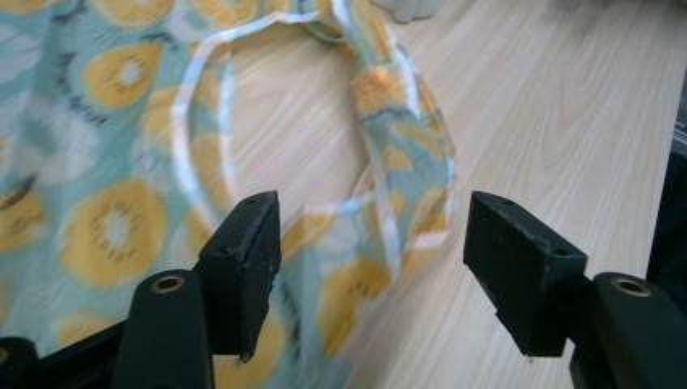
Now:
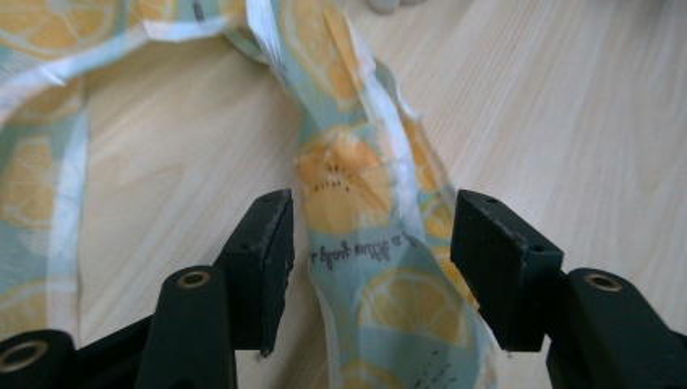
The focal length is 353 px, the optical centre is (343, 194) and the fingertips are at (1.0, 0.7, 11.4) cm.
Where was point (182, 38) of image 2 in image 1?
[292, 21]
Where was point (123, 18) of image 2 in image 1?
[263, 10]
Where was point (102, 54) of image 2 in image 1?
[251, 28]
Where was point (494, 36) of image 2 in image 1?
[473, 39]
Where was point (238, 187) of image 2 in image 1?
[315, 105]
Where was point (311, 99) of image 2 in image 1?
[364, 48]
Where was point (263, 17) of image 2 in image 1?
[341, 8]
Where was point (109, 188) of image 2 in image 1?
[244, 99]
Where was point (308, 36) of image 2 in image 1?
[363, 19]
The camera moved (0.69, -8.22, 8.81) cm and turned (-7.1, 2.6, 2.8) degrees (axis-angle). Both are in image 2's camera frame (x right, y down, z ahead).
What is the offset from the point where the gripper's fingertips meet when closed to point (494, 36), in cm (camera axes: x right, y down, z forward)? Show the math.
Same point in image 1: (473, 39)
Lens distortion: small
Without the rotation = (473, 39) rotated by (7.1, -2.6, -2.8) degrees = (454, -20)
Parallax in y = -20 − 36 = -56 px
Pixels from centre = -20 − 194 = -214 px
Depth = (focal length × move down − pixels from centre × move ahead) ÷ parallax = (353 × (-8.22) − (-214) × 8.81) ÷ (-56) = (-2901.66 − (-1885.34)) ÷ (-56) = -1016.32 ÷ (-56) = 18.1 cm
Right of the camera = (x − centre x) × depth ÷ focal length = (494 − 343) × 18.1 ÷ 353 = 7.7 cm
Down from the camera = (y − centre y) × depth ÷ focal length = (36 − 194) × 18.1 ÷ 353 = -8.1 cm
Offset = (right, down, depth) − fingertips = (7.7, -8.1, 18.1) − (1.0, 0.7, 11.4) = (6.7, -8.8, 6.7) cm
Would closing now pinch that exact spot? no
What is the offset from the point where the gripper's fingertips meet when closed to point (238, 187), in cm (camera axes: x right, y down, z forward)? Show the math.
Same point in image 1: (315, 105)
Lens distortion: small
Without the rotation = (315, 105) rotated by (7.1, -2.6, -2.8) degrees = (292, 58)
Parallax in y = 58 − 187 = -129 px
Pixels from centre = 58 − 194 = -136 px
Depth = (focal length × move down − pixels from centre × move ahead) ÷ parallax = (353 × (-8.22) − (-136) × 8.81) ÷ (-129) = (-2901.66 − (-1198.16)) ÷ (-129) = -1703.5 ÷ (-129) = 13.2 cm
Right of the camera = (x − centre x) × depth ÷ focal length = (238 − 343) × 13.2 ÷ 353 = -3.9 cm
Down from the camera = (y − centre y) × depth ÷ focal length = (187 − 194) × 13.2 ÷ 353 = -0.3 cm
Offset = (right, down, depth) − fingertips = (-3.9, -0.3, 13.2) − (1.0, 0.7, 11.4) = (-4.9, -1.0, 1.8) cm
Would closing now pinch that exact spot? no
